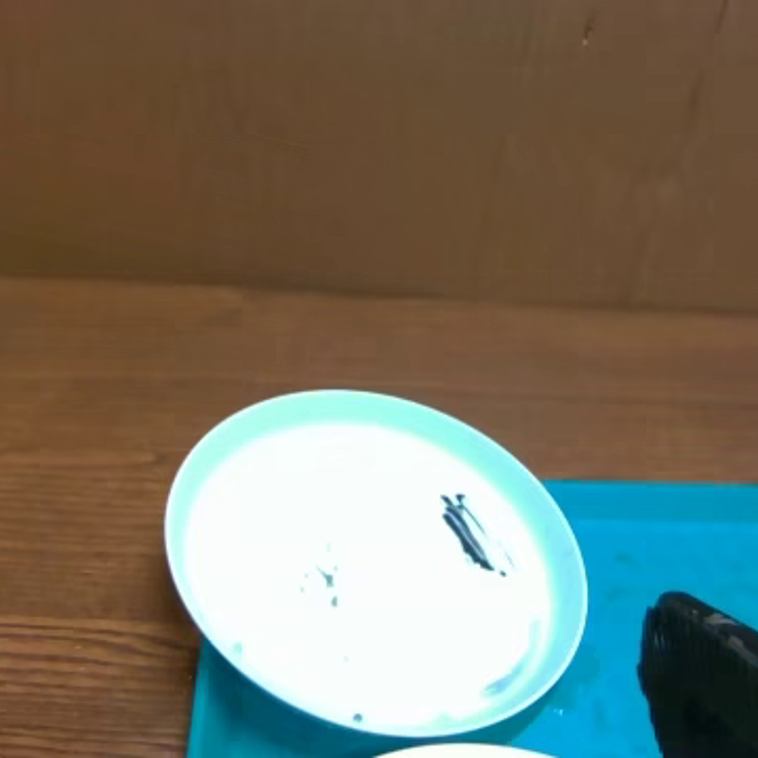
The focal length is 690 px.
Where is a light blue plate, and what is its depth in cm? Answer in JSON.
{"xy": [331, 409], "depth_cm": 36.2}
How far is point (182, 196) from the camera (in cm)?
57.7
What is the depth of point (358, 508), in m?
0.33
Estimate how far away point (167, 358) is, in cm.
49.2
